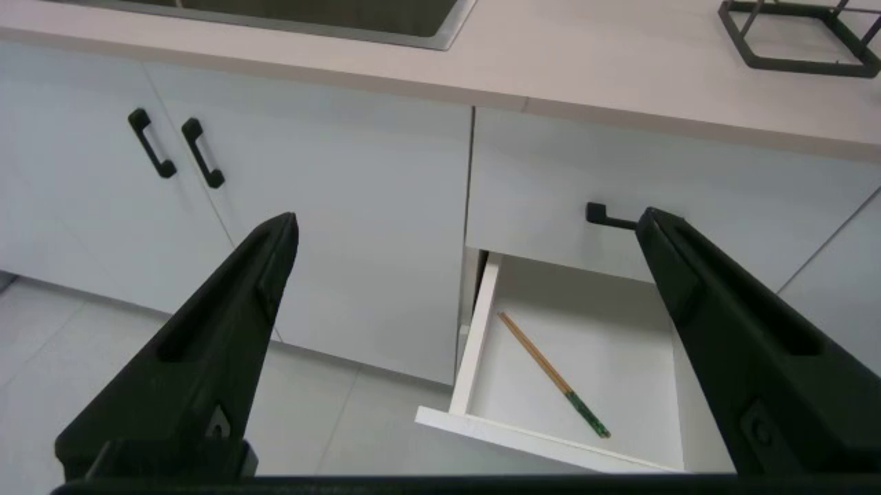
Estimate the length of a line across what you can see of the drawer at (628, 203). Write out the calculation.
Actual span ≈ 36.8 cm
Edge pixels: (471, 181), (833, 233)
Span in the image = √((833 − 471)² + (233 − 181)²) = 366 px
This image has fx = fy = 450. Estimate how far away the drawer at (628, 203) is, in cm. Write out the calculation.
Distance = focal length × actual span / span in the image = 450 × 36.8 / 366 = 45.2 cm
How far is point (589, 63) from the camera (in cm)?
44.1
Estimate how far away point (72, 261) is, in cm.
99.3
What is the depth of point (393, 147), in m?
0.49
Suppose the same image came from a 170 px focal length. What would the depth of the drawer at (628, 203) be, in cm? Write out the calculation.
Distance = focal length × actual span / span in the image = 170 × 36.8 / 366 = 17.1 cm
